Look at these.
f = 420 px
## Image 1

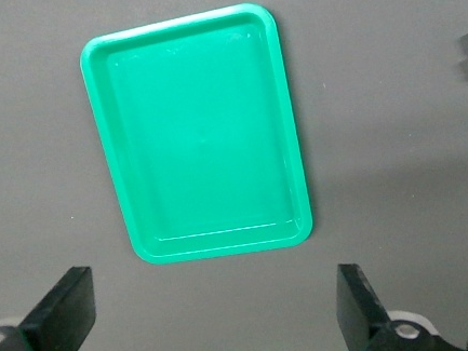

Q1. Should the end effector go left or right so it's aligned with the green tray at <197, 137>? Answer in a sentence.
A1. The side of the gripper that the green tray at <197, 137> is on is the left.

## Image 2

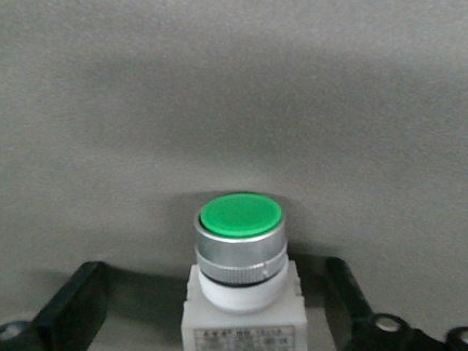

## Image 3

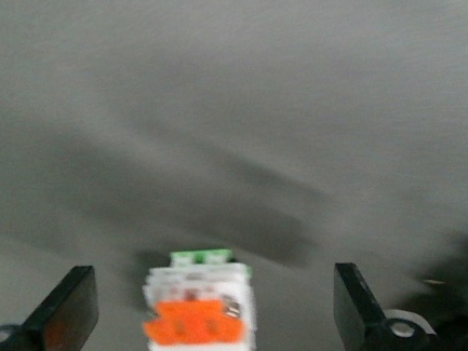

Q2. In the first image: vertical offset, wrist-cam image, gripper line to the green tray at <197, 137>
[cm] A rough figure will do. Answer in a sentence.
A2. In tool coordinates, the vertical delta from the gripper's pointing axis to the green tray at <197, 137> is 2cm up.

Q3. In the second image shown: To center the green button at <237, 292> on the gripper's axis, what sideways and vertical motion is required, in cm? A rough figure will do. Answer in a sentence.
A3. The lateral and vertical move bringing the gripper in line with the green button at <237, 292> is 1cm to the right and 2cm up.

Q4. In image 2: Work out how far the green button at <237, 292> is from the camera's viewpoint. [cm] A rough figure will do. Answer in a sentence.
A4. The green button at <237, 292> appears at a camera distance of 12cm.

